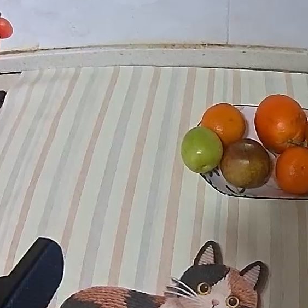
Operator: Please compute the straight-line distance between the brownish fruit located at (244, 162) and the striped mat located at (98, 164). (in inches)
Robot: Approx. 8.8 in.
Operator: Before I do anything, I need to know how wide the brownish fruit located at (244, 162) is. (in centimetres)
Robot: Approx. 6.4 cm.
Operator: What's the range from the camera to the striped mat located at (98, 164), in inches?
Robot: Approx. 19.3 in.
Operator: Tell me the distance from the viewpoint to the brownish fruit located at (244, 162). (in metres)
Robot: Approx. 0.413 m.
